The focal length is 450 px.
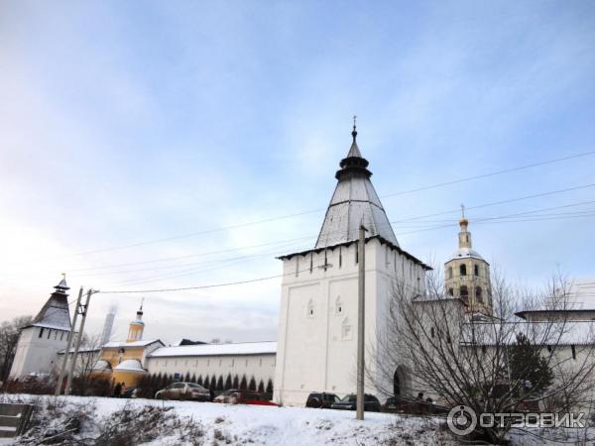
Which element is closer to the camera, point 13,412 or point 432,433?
point 432,433

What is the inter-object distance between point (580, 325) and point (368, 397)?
12233 millimetres

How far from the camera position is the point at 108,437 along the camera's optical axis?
46.4ft

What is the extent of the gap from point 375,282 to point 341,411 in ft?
39.8

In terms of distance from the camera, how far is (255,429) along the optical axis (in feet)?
38.4

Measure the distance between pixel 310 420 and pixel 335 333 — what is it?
1331cm

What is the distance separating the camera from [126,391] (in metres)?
27.7

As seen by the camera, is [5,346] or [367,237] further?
[5,346]

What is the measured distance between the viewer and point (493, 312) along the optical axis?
975 cm

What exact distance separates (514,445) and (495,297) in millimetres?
2974

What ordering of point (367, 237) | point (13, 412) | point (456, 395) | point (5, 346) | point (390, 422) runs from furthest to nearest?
1. point (5, 346)
2. point (367, 237)
3. point (13, 412)
4. point (390, 422)
5. point (456, 395)

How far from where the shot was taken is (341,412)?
504 inches

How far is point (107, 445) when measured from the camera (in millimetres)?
13539

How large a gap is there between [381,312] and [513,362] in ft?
50.7

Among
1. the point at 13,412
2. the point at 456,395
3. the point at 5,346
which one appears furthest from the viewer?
the point at 5,346

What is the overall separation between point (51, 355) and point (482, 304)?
2372 inches

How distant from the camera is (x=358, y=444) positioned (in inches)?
402

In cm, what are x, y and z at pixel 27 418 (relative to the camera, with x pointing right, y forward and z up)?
(-999, 1652, -724)

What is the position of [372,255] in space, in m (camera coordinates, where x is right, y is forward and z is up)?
(4.25, 25.34, -1.83)

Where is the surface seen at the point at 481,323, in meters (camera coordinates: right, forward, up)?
(3.94, 9.55, -2.15)

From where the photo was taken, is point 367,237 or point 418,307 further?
point 367,237

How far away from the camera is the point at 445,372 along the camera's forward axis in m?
9.34

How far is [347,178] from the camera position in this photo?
31.5m
